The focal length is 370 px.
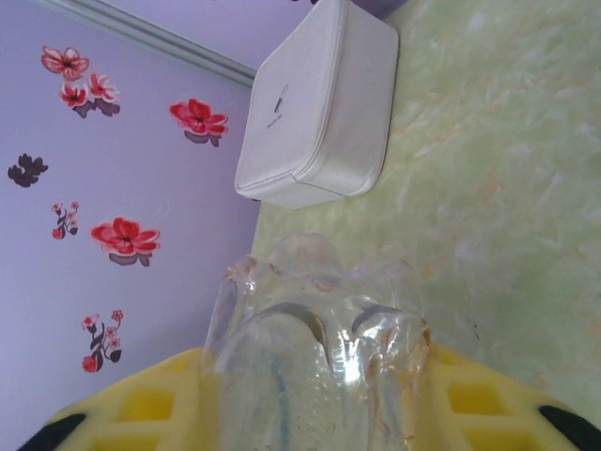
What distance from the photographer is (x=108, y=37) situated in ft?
2.162

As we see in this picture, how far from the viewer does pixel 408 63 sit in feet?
1.369

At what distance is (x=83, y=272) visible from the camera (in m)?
0.643

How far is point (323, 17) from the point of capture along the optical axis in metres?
0.422

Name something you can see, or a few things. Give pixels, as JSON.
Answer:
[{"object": "clear crumpled bottle", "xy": [310, 367]}]

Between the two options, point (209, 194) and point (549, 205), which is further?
point (209, 194)

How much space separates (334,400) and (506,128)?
0.287m

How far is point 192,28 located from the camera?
2.147 feet

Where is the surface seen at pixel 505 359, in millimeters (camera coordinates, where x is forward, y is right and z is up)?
(253, 142, -93)

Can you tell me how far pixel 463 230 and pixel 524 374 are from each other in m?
0.116

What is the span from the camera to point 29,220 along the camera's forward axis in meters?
0.607

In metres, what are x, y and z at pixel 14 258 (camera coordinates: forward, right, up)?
(0.597, -0.477, -0.054)

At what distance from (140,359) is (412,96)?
64.7cm

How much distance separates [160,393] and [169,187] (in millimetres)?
690

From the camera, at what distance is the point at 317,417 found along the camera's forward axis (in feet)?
0.264

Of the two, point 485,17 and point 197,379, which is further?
point 485,17

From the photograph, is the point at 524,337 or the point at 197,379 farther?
the point at 524,337

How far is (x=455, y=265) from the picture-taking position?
0.305m
